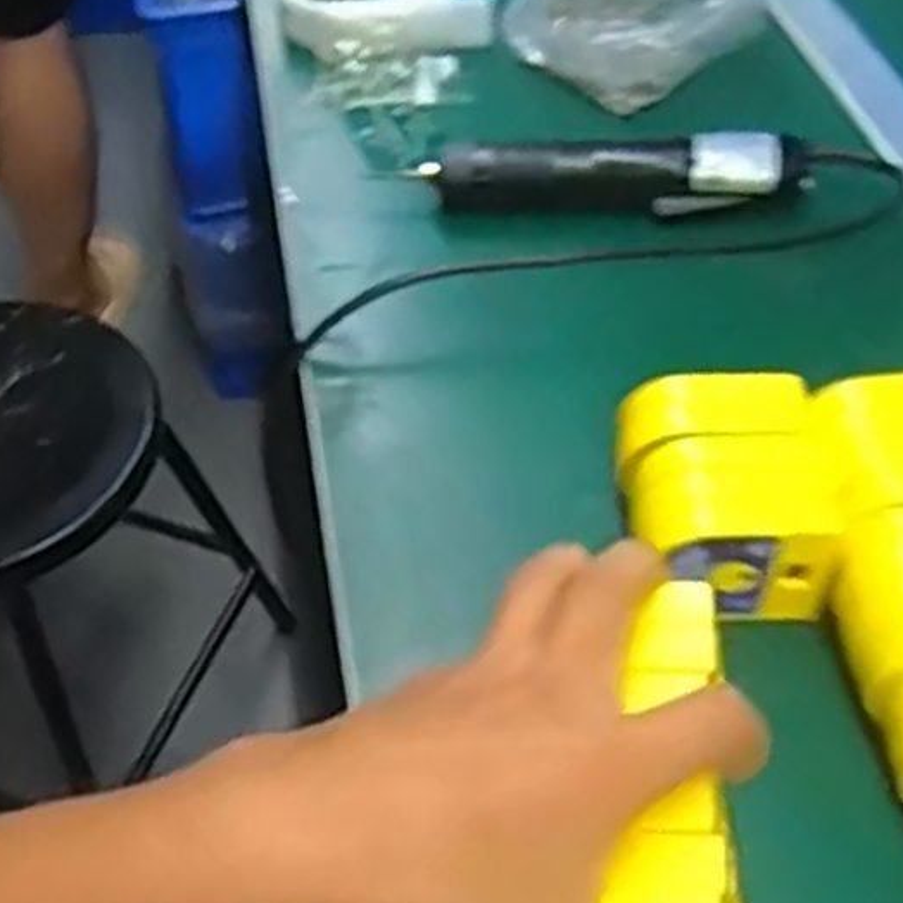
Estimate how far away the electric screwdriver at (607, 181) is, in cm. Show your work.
Opposite edges: (408, 176), (803, 155)
Physical span parallel to the image plane: about 22.0 cm
Apparent span = sqrt((803 - 408)^2 + (176 - 155)^2) = 396 px
Focal length: about 1210 px
Depth = focal length * physical span / apparent span = 1210 * 22.0 / 396 = 67.2 cm
